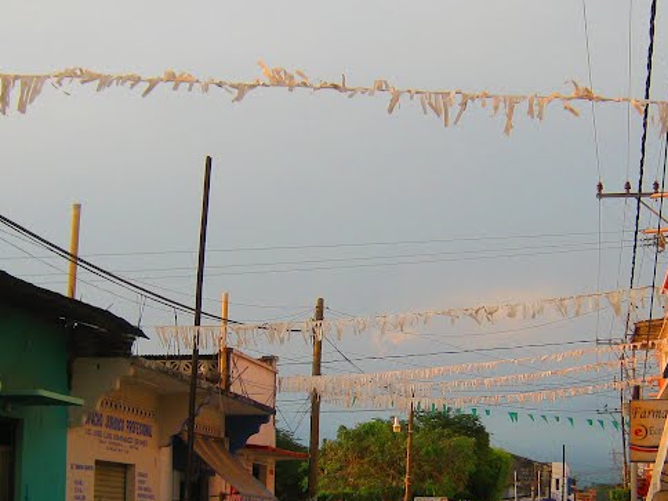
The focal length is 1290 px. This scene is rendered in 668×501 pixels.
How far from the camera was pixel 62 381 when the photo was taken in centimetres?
2240

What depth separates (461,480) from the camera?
72229mm

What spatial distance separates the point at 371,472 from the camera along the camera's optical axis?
213ft

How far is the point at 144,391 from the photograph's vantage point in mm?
26405

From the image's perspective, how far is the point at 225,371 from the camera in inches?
1217

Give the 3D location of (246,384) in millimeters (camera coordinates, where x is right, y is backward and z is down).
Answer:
(-2277, -33724, 3495)

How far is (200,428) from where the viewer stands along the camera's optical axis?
29.7 metres

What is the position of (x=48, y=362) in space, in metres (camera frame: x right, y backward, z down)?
(-4.76, -21.89, 1.88)

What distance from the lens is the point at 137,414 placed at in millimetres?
26164

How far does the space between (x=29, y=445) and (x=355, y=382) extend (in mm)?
10903

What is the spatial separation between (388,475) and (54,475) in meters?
44.2

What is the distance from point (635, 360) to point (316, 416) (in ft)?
35.4

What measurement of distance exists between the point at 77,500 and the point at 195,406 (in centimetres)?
273

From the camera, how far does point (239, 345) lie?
24.7m

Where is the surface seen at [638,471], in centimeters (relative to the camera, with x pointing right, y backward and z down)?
(1353, -5644, 981)

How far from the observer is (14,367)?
20.7 m
